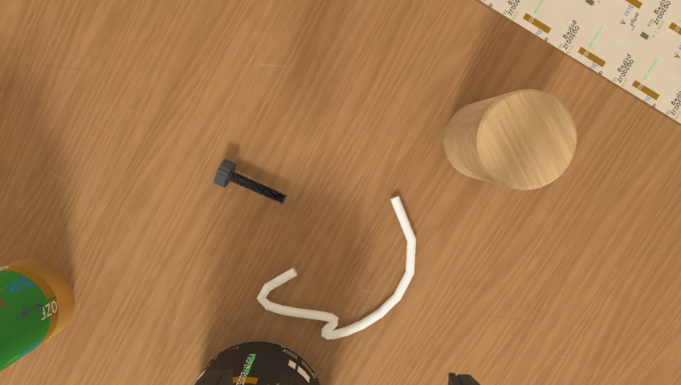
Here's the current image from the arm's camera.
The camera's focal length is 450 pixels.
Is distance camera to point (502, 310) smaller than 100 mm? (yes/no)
no

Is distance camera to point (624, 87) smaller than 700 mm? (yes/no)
no

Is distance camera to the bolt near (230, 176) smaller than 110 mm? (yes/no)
no

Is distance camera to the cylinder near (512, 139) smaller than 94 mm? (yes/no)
no

